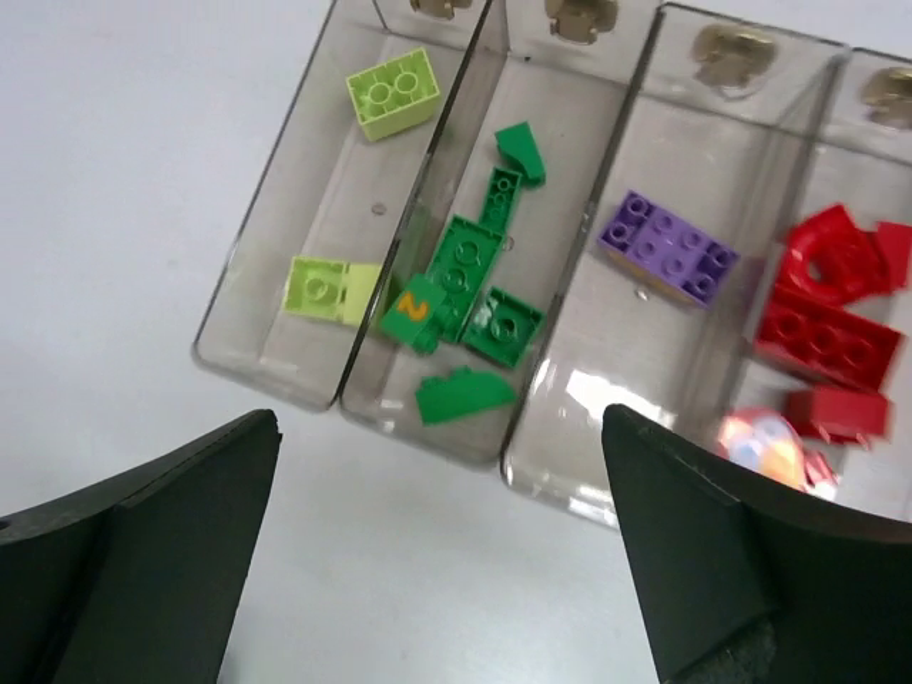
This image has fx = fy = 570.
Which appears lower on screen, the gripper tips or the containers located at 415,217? the gripper tips
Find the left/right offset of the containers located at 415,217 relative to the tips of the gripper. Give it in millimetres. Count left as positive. +15
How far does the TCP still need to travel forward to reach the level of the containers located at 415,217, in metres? 0.139
